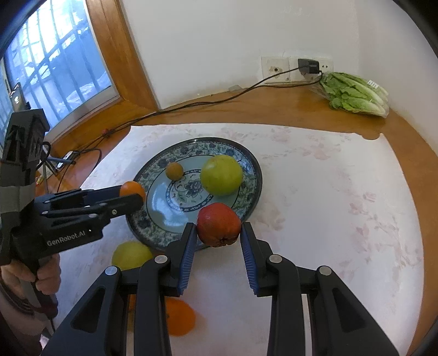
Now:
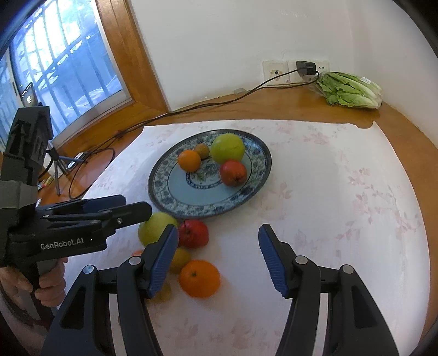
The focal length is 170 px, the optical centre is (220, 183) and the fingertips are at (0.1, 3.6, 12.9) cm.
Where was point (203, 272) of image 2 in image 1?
[178, 311]
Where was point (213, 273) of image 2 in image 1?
[188, 311]
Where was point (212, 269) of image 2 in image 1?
[186, 310]
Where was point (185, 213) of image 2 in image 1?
[162, 241]
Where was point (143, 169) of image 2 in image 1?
[125, 177]
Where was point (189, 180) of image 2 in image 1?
[169, 199]
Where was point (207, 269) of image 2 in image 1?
[183, 308]
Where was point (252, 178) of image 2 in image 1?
[239, 203]
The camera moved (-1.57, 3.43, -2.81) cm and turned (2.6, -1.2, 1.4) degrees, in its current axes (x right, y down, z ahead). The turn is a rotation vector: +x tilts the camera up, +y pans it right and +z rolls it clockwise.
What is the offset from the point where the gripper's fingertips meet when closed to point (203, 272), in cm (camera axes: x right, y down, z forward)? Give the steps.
In image 1: (178, 311)
Lens distortion: too large to triangulate
Estimated depth ≈ 12.3 cm
Right of the camera ≈ -1.4 cm
Down from the camera ≈ 7.2 cm
From the fingertips = (right, down, depth) − fingertips = (-1.4, 7.2, 12.3) − (0.1, 3.6, 12.9) = (-1.5, 3.6, -0.6) cm
Between the fingers? no
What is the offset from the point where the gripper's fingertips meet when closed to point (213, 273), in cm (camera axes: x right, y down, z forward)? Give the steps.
In image 1: (188, 311)
Lens distortion: too large to triangulate
Estimated depth ≈ 12.5 cm
Right of the camera ≈ -0.6 cm
Down from the camera ≈ 7.4 cm
From the fingertips = (right, down, depth) − fingertips = (-0.6, 7.4, 12.5) − (0.1, 3.6, 12.9) = (-0.7, 3.8, -0.4) cm
Between the fingers? no
